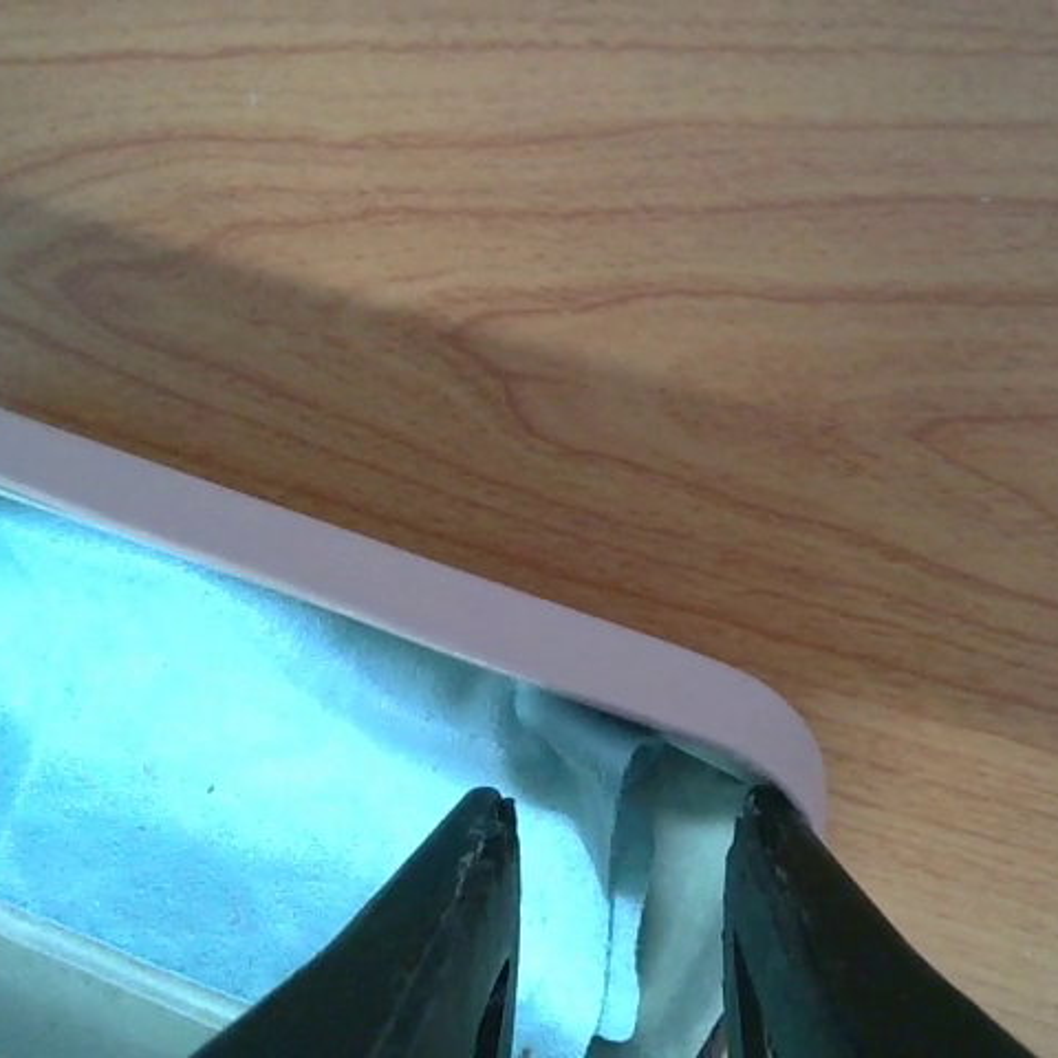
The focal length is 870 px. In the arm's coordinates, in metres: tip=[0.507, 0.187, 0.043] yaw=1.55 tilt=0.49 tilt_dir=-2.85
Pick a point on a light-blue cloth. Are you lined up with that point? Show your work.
Light-blue cloth: at (173, 759)
Where the gripper would land: (640, 780)
Error right in the image ≈ -0.067 m
Error up in the image ≈ -0.001 m
Image right, in the arm's axes = (cos(yaw), sin(yaw)) = (cos(1.55), sin(1.55)) = (0.021, 1.000)
Image up, in the arm's axes = (-sin(yaw), cos(yaw)) = (-1.000, 0.021)
Move = error right · image right + error up · image up = -0.067 · (0.021, 1.000) + (-0.001) · (-1.000, 0.021) = (0.000, -0.067) m
Target = tip + move = (0.507, 0.187) + (0.000, -0.067) = (0.507, 0.120) m
Length of the move = √(0.000² + (-0.067)²) = 0.067 m
Lined up (within 0.02 m)? 0.067 ≥ 0.02, so no
